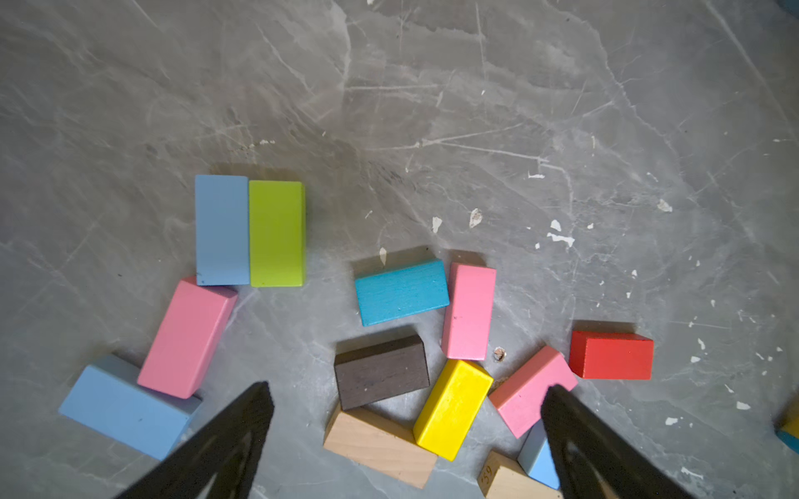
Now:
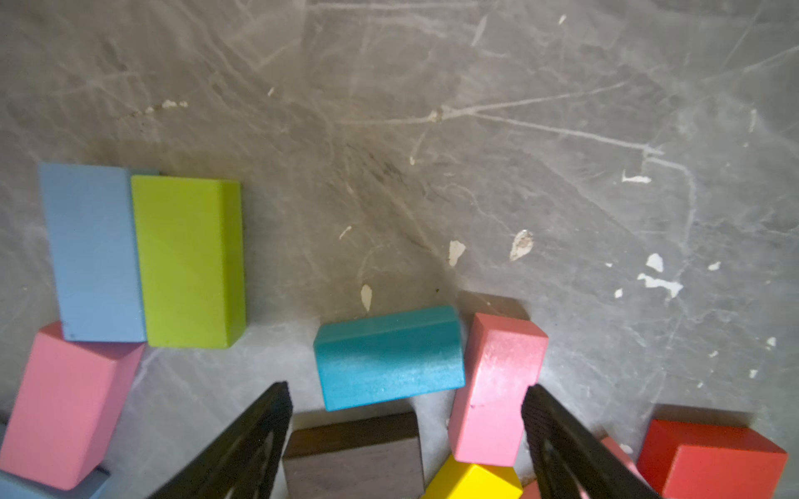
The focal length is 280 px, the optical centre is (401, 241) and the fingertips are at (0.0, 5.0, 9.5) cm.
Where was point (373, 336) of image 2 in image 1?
[389, 273]
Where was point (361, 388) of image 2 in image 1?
[385, 307]
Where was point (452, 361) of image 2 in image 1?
[440, 287]
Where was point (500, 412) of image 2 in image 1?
[473, 321]
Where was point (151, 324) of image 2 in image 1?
[253, 272]
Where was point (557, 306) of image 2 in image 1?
[502, 256]
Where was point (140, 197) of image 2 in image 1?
[254, 192]
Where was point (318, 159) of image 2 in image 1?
[352, 171]
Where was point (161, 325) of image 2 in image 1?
[260, 272]
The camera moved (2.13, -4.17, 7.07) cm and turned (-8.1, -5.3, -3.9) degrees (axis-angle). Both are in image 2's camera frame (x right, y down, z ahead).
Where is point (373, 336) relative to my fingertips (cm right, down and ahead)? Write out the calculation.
Match in image 1: (389, 273)
Lens distortion: small
With the camera's turn undone = (389, 273) rotated by (8.1, 5.3, 3.9) degrees = (414, 233)
Disparity in y = 233 - 336 = -103 px
Pixels from centre = 233 - 241 = -8 px
Depth = (focal length * move down - pixels from centre * move ahead) / disparity = (280 * (-4.17) - (-8) * 7.07) / (-103) = (-1167.6 - (-56.56)) / (-103) = -1111.04 / (-103) = 10.8 cm
Right of the camera ≈ -1.1 cm
Down from the camera ≈ 3.4 cm
From the fingertips = (right, down, depth) - fingertips = (-1.1, 3.4, 10.8) - (0.0, 5.0, 9.5) = (-1.1, -1.6, 1.3) cm
Between the fingers? no
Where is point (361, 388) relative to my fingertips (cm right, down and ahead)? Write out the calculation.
Match in image 1: (385, 307)
Lens distortion: small
With the camera's turn undone = (385, 307) rotated by (8.1, 5.3, 3.9) degrees = (408, 266)
Disparity in y = 266 - 388 = -122 px
Pixels from centre = 266 - 241 = 25 px
Depth = (focal length * move down - pixels from centre * move ahead) / disparity = (280 * (-4.17) - 25 * 7.07) / (-122) = (-1167.6 - 176.75) / (-122) = -1344.35 / (-122) = 11.0 cm
Right of the camera ≈ -1.6 cm
Down from the camera ≈ 5.5 cm
From the fingertips = (right, down, depth) - fingertips = (-1.6, 5.5, 11.0) - (0.0, 5.0, 9.5) = (-1.6, 0.5, 1.5) cm
Between the fingers? maybe
